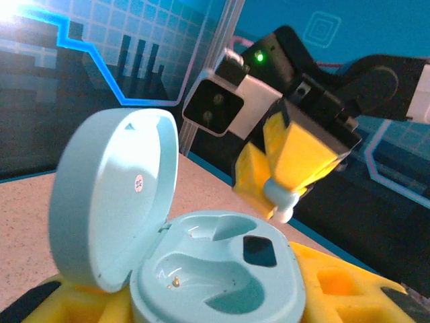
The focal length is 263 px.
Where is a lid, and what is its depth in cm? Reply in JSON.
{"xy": [111, 195], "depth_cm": 6.0}
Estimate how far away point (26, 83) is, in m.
0.44
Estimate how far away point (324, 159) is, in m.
0.15
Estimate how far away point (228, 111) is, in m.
0.22
